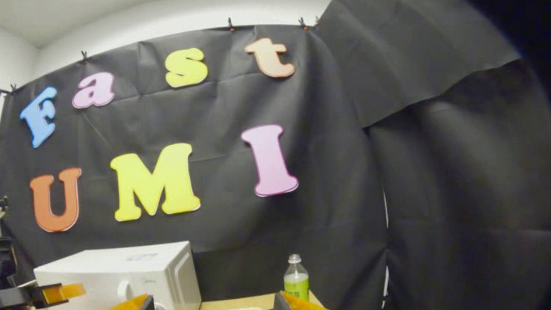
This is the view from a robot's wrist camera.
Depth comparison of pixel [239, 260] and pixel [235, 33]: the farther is pixel [235, 33].
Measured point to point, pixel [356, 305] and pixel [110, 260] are 88.4 cm apart.
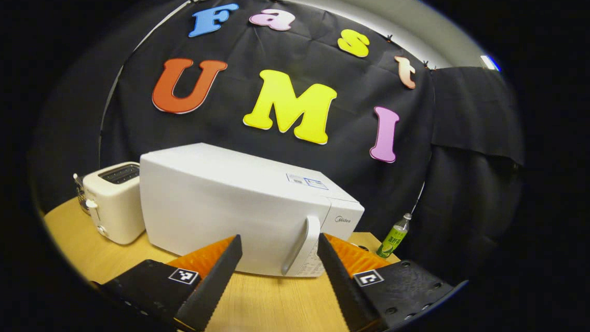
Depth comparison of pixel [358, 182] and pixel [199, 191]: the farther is pixel [358, 182].
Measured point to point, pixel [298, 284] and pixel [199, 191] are 30.2 cm apart.
